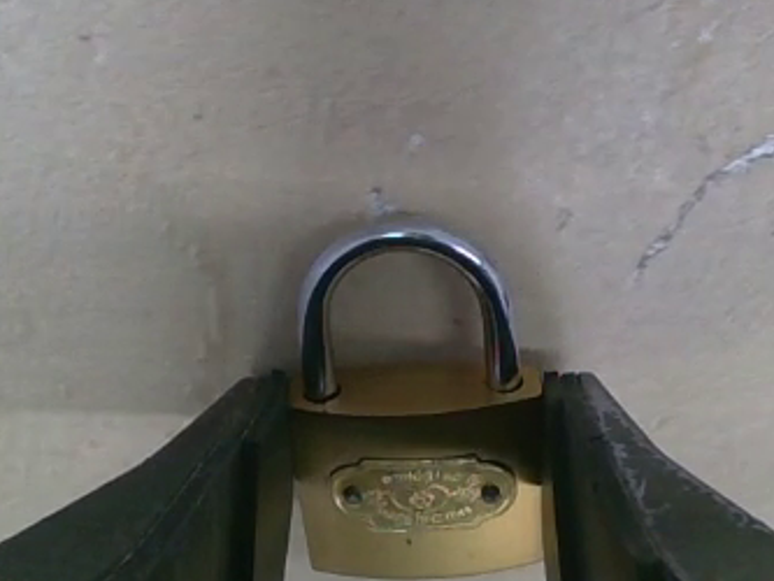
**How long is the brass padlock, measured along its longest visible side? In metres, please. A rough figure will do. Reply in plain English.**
About 0.05 m, I think.

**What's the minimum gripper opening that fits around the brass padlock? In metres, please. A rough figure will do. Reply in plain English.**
I'd say 0.03 m.

